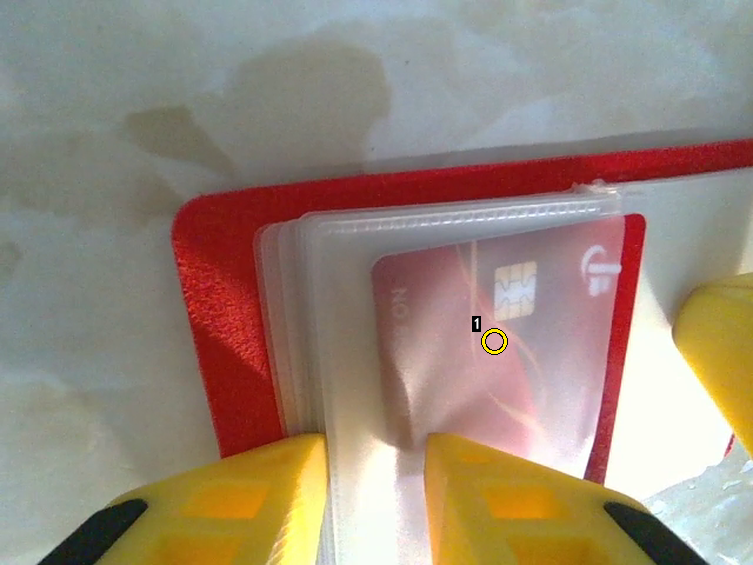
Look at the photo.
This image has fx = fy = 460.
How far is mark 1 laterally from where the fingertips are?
right by 2.4 centimetres
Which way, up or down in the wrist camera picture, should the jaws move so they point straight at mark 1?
up
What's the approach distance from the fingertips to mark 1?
0.7 centimetres
